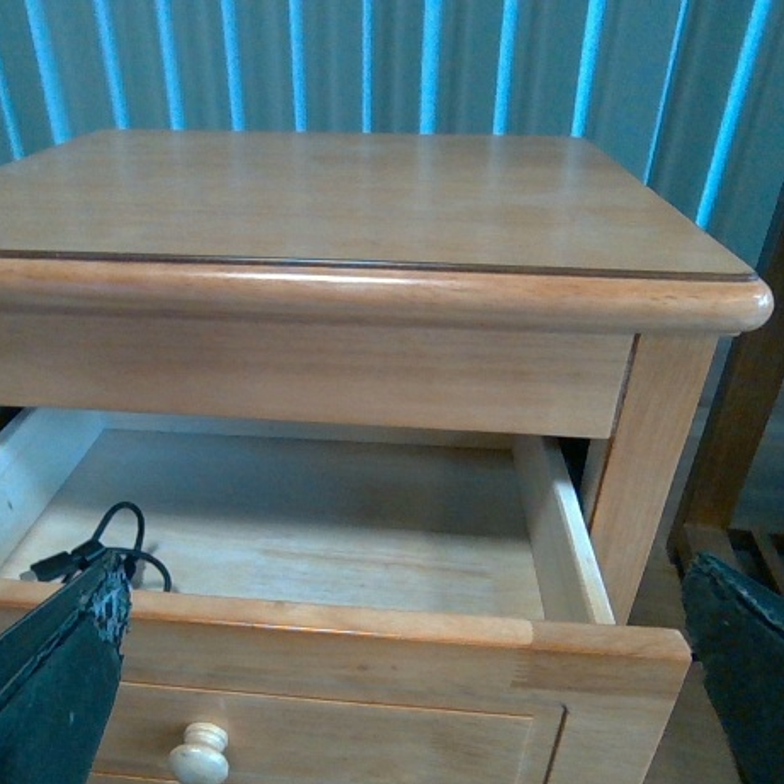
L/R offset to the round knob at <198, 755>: 64 millimeters left
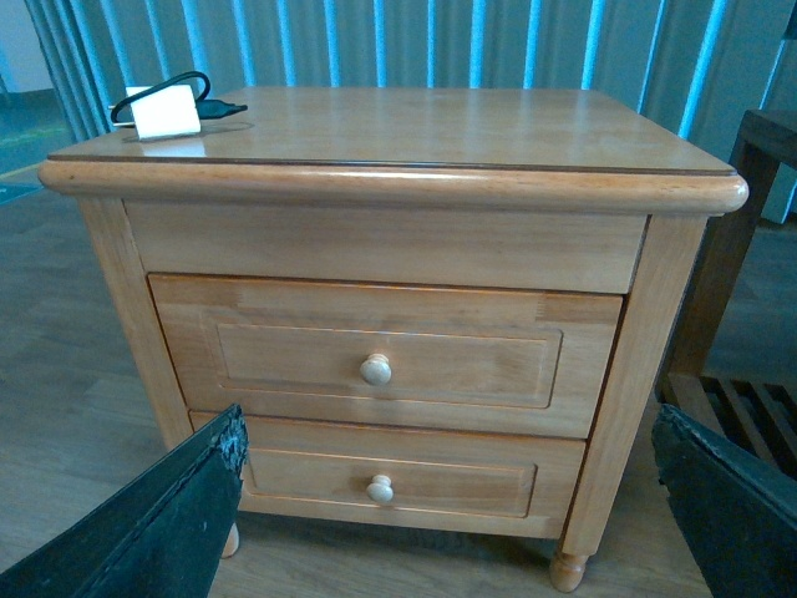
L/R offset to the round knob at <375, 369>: 28 millimeters left
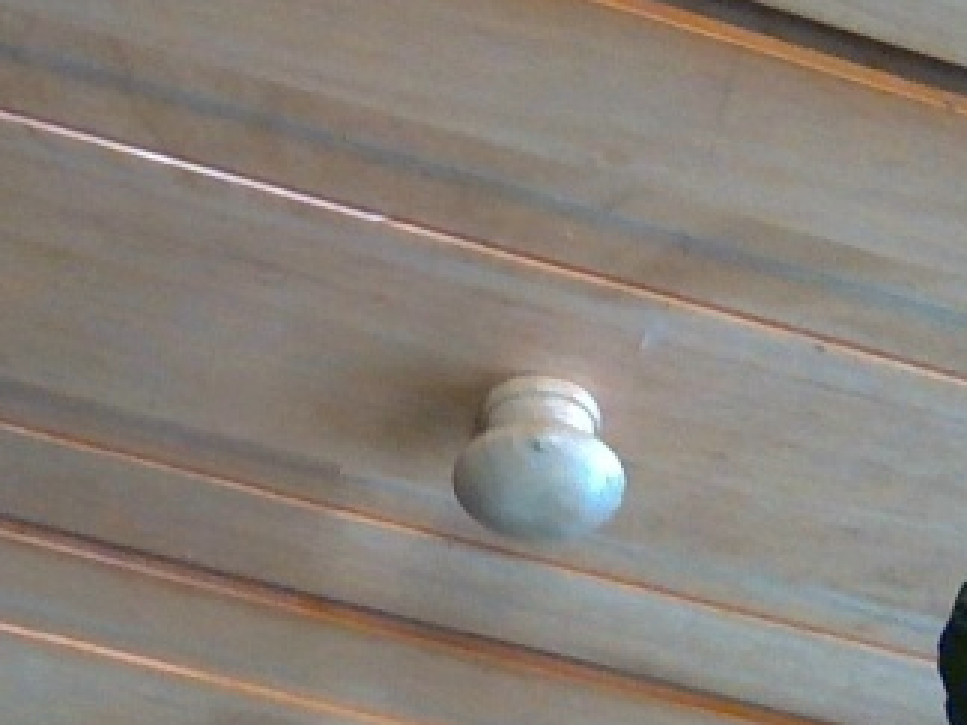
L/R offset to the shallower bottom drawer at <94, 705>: 68 millimeters left
